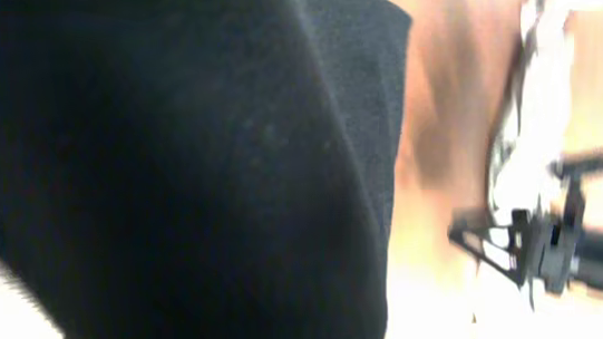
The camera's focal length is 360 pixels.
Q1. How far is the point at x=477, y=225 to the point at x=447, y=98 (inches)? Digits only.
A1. 8

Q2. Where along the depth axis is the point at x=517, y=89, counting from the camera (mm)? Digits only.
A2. 646

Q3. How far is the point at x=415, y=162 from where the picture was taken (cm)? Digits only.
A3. 47

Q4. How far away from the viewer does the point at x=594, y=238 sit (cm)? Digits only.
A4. 35

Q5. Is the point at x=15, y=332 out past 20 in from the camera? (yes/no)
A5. No

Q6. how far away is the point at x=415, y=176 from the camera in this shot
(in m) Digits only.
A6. 0.47

